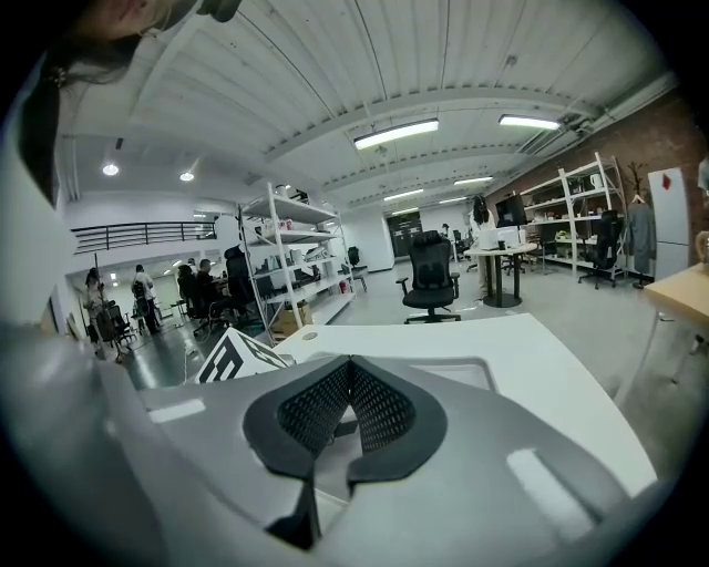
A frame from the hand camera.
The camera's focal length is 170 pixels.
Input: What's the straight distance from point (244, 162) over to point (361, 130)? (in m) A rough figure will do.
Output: 1.56 m.
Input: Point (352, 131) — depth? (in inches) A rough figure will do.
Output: 70 in.
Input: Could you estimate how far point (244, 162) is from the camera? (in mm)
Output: 1591 mm.
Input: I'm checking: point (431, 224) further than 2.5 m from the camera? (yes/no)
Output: Yes.
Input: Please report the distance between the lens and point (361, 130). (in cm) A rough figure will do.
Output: 177 cm.
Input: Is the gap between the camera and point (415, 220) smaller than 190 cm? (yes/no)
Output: No.
